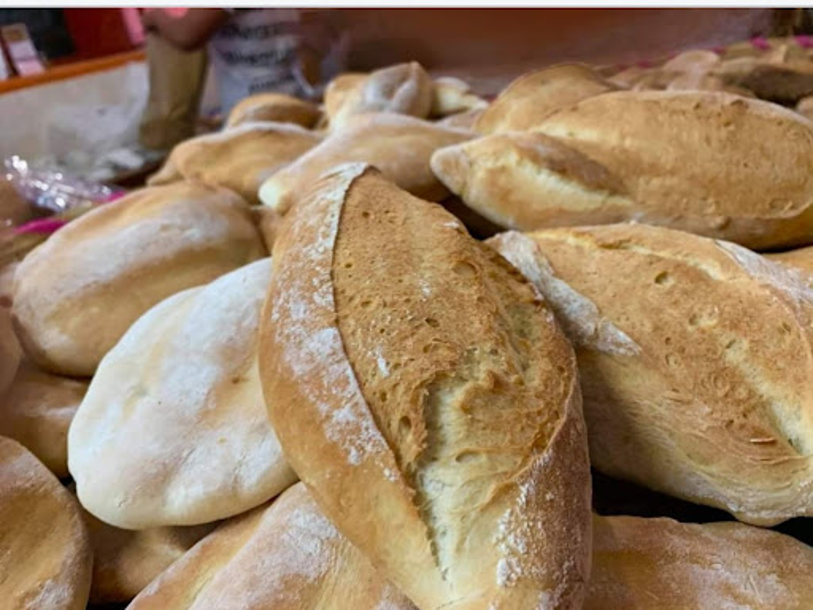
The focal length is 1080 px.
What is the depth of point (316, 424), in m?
0.433
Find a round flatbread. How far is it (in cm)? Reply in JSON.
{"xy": [180, 415], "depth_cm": 47.4}
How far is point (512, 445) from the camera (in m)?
0.425
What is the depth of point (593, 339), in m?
0.467
